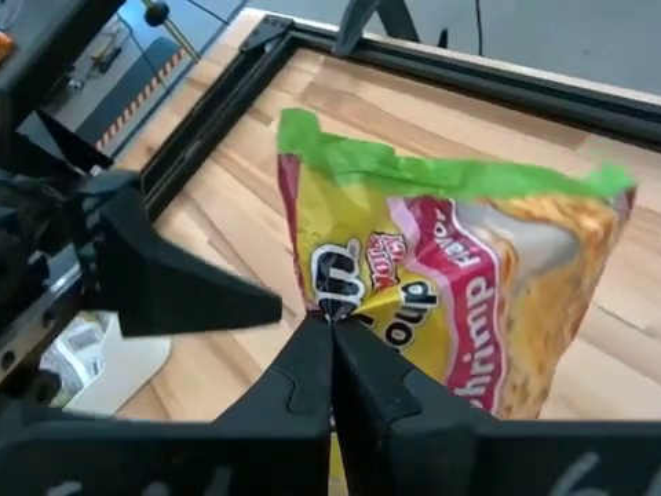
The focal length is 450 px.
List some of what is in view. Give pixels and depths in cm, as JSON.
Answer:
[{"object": "yellow-green noodle packet", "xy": [457, 281], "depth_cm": 10.3}]

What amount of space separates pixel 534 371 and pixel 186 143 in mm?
531

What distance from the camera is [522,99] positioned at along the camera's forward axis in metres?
0.36

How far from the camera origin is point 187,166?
535 millimetres

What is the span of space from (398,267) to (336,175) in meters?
0.03

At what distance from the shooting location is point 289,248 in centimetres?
41.5

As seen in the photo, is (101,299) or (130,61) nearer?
(101,299)

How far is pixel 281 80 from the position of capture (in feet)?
1.78

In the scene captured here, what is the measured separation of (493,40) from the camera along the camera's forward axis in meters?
1.54

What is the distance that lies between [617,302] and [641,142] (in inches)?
4.54

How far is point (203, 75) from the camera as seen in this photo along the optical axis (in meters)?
0.64

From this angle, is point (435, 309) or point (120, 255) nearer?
point (435, 309)

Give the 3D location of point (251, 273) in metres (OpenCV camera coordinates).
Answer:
(-0.077, 0.024, 0.423)

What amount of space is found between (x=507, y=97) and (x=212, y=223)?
30.7 cm

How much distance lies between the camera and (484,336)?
11.2 centimetres

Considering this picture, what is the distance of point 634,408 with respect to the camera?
25.3cm

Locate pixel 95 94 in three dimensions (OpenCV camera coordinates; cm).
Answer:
(-153.9, -100.8, 278.5)

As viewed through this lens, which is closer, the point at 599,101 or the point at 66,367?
the point at 599,101
